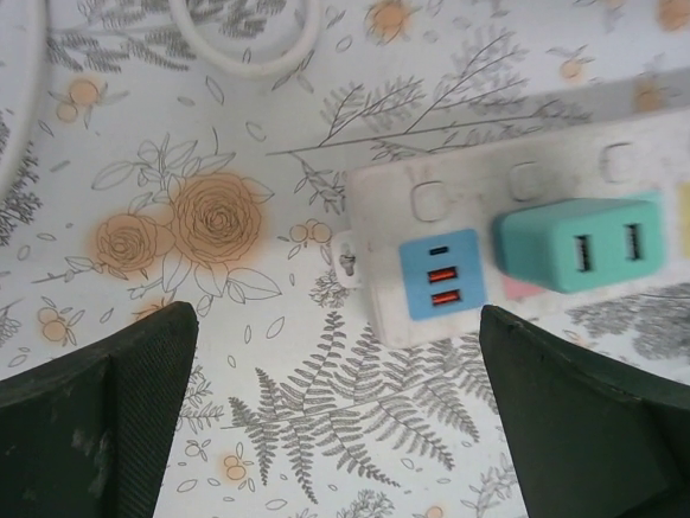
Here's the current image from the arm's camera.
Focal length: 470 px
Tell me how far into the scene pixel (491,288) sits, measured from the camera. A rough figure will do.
about 20 centimetres

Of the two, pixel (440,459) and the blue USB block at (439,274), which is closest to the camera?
the blue USB block at (439,274)

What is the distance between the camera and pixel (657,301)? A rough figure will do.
about 24 centimetres

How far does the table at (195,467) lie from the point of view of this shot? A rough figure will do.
about 23 centimetres

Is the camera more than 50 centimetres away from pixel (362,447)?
no

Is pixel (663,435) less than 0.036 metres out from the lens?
no

